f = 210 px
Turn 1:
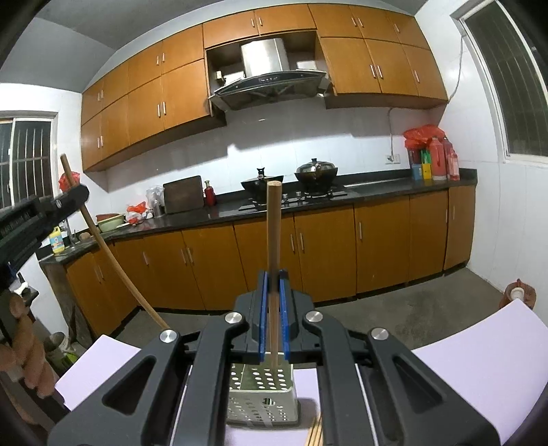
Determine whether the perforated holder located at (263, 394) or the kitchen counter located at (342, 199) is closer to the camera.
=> the perforated holder
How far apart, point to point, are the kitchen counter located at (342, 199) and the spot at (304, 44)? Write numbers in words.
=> one hundred forty-five centimetres
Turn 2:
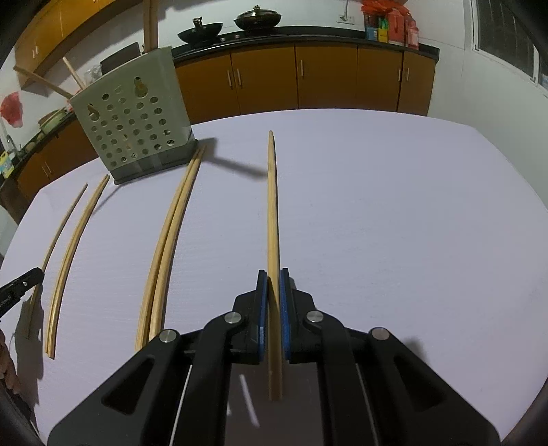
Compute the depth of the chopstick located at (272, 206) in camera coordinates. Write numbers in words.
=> seventeen centimetres
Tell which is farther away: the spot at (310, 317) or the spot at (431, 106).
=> the spot at (431, 106)
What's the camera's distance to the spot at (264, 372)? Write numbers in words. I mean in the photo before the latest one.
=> twenty-three centimetres
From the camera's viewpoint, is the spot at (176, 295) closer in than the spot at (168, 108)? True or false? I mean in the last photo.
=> true
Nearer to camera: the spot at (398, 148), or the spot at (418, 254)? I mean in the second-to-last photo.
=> the spot at (418, 254)
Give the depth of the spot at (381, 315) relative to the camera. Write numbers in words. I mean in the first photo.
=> one hundred twenty centimetres
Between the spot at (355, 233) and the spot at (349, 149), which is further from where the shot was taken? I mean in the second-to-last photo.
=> the spot at (349, 149)
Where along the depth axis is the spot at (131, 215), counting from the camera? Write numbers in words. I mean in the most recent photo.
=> nineteen centimetres
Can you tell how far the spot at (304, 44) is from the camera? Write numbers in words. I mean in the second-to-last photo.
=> one hundred thirty-six centimetres
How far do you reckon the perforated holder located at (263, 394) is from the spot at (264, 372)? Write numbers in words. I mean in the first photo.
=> five centimetres
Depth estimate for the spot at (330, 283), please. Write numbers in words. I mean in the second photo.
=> thirteen centimetres
